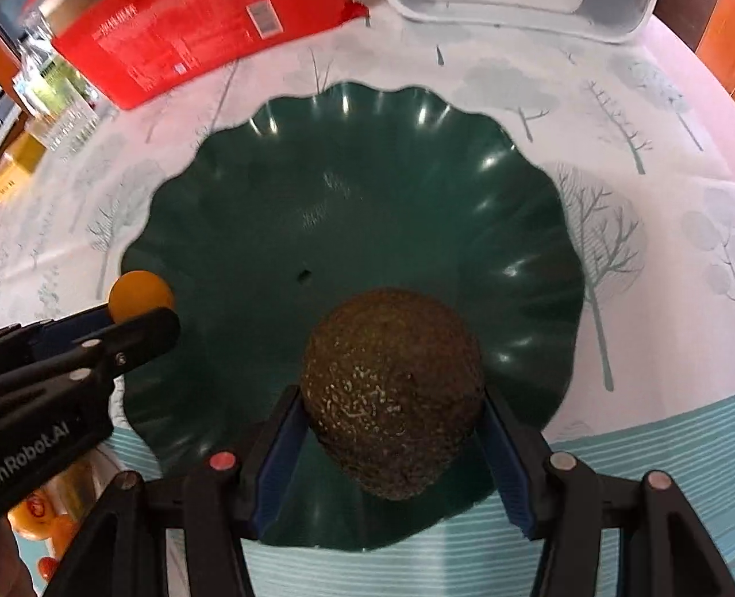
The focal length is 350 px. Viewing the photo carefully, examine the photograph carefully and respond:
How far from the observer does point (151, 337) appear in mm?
122

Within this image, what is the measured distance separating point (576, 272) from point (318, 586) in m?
0.19

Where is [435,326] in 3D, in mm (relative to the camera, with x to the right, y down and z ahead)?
(19, 8, 96)

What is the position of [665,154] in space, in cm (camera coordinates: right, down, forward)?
(20.4, -10.2, 16.2)

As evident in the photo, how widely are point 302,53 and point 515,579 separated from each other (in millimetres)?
396

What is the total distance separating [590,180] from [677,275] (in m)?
0.08

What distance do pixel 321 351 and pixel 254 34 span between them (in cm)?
31.4

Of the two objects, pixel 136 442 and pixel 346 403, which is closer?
pixel 346 403

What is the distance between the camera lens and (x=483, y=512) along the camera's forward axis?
12.7 cm

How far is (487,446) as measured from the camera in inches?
3.64

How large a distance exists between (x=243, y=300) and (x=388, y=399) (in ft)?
0.36

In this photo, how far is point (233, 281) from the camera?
17.7cm

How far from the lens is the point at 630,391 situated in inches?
5.07

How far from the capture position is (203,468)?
0.232ft

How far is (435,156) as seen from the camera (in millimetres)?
170

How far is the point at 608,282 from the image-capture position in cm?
14.7

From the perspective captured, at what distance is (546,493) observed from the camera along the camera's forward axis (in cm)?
6.1

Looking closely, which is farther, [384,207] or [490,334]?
[384,207]

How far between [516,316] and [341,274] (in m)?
0.08

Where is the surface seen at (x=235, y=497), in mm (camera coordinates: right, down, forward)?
(-30, 44, 65)

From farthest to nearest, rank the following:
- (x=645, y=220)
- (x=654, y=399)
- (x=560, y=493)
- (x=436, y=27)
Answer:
(x=436, y=27), (x=645, y=220), (x=654, y=399), (x=560, y=493)

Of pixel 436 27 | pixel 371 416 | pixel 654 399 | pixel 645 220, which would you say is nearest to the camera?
pixel 371 416

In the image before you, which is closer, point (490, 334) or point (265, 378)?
point (490, 334)
